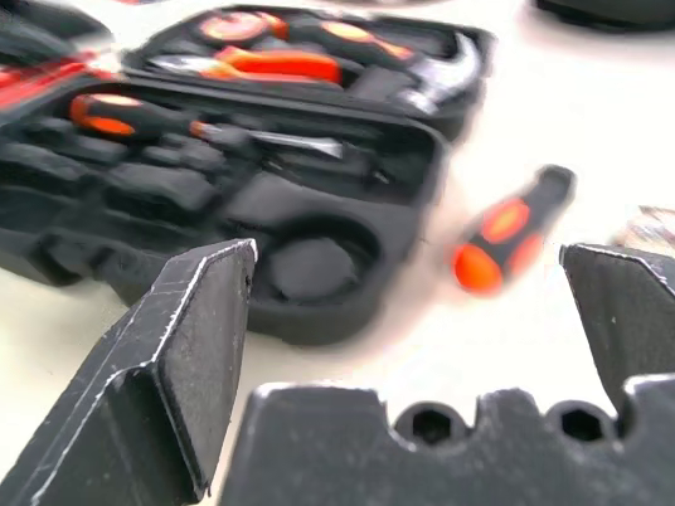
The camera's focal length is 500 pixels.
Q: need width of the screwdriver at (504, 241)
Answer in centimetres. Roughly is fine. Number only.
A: 3
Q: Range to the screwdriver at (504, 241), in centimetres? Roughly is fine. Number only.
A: 21
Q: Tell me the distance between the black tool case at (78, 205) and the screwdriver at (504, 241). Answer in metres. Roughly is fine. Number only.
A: 0.20
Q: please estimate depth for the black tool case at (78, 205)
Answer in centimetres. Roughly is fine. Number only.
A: 24
